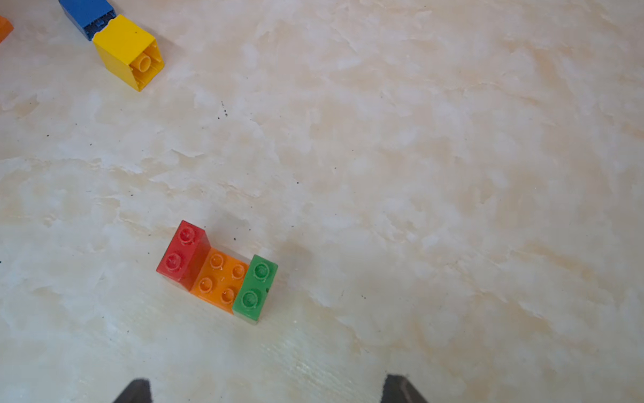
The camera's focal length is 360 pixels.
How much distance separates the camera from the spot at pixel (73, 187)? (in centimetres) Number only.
24.4
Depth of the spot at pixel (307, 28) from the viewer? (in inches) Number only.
13.4
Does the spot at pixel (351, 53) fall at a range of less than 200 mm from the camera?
No
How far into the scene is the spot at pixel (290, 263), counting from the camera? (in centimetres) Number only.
26.0
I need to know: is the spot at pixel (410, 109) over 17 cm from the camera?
Yes
